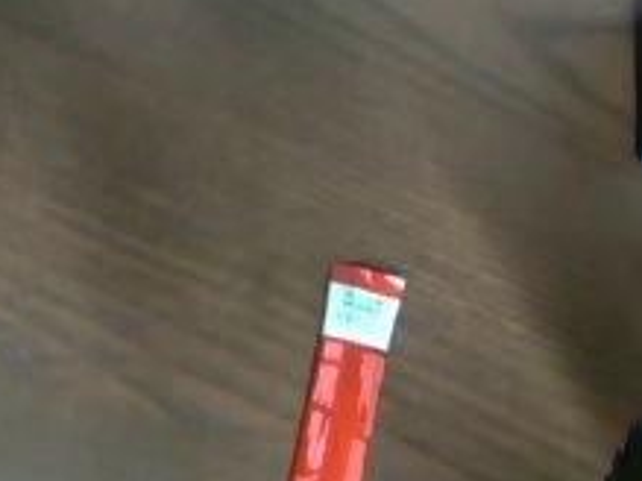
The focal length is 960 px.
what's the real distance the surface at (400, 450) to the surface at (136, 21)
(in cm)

23.0 cm.

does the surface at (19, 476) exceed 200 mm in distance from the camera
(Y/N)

Y.

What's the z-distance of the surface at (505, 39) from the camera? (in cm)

51.1 cm.

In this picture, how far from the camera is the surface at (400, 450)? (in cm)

43.4 cm.

